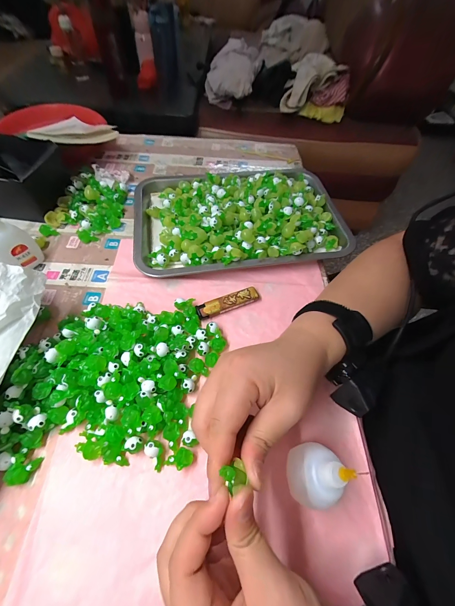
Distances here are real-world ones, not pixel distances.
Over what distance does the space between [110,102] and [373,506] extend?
1229 millimetres

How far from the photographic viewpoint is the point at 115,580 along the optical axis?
19.7 centimetres

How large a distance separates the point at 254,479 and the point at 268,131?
990mm

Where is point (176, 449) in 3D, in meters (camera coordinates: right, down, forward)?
(-0.047, 0.136, 0.241)

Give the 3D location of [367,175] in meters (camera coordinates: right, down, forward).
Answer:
(0.524, -0.478, 0.978)

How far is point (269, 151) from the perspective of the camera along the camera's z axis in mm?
505

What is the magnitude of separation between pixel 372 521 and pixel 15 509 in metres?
0.298

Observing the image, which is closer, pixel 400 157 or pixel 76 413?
pixel 76 413

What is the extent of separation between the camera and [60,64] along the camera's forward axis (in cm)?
97.3

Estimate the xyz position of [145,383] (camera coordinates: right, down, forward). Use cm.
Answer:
(-8.0, 7.8, 25.5)

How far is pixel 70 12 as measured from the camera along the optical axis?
0.927 metres

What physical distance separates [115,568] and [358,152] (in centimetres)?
112.9

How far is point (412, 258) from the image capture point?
0.950ft

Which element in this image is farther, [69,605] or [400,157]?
[400,157]

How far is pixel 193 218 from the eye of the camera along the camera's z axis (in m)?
0.353

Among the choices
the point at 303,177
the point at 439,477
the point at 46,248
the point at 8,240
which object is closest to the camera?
the point at 439,477

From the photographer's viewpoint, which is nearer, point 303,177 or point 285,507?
point 285,507

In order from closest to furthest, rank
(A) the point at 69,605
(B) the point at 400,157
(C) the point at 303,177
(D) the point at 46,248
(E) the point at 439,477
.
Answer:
(A) the point at 69,605 → (E) the point at 439,477 → (D) the point at 46,248 → (C) the point at 303,177 → (B) the point at 400,157

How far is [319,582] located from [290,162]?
0.559m

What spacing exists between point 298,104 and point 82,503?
3.403 feet

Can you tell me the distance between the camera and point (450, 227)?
25.5 cm

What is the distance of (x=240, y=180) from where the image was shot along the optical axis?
41.7cm

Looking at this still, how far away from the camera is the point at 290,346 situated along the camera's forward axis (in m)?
0.213
